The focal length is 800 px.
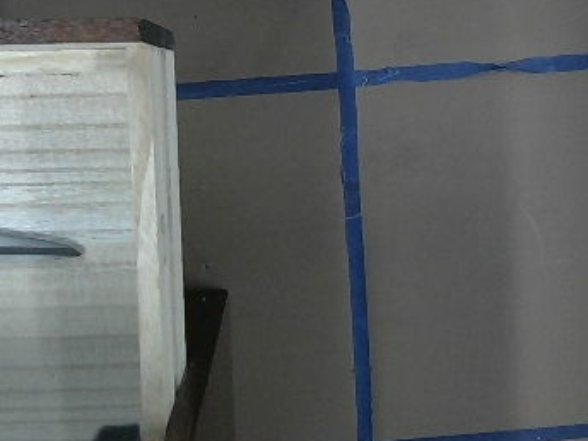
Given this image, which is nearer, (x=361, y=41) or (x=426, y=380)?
(x=361, y=41)

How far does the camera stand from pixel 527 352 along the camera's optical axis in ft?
1.674

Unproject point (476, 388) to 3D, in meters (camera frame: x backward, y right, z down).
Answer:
(-0.516, 0.116, 0.107)

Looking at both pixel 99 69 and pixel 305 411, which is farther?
pixel 305 411

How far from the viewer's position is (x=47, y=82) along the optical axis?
348mm

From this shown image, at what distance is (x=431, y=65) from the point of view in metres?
0.465

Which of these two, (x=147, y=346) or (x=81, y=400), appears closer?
(x=147, y=346)

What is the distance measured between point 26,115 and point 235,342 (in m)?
0.213

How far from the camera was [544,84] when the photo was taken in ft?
1.538

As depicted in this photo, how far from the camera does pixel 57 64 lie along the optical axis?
32.4 centimetres

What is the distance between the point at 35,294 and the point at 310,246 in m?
0.179

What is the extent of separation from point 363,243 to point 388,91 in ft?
0.311

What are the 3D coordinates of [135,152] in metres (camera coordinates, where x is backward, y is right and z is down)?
(-0.308, -0.061, -0.026)

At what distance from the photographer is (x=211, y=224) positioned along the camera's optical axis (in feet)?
1.601

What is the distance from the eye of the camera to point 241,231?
1.606 ft

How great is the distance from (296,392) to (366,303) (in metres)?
0.073

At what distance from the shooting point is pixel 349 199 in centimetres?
48.5

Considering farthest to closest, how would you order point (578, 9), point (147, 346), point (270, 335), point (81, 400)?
point (270, 335)
point (578, 9)
point (81, 400)
point (147, 346)

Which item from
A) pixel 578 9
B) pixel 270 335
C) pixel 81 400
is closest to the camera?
pixel 81 400

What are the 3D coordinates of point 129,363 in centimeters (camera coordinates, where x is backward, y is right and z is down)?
(-37.4, -7.5, 6.5)

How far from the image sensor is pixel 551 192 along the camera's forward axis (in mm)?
485

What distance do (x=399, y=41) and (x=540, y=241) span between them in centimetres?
15.3

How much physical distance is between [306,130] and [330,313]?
0.381ft
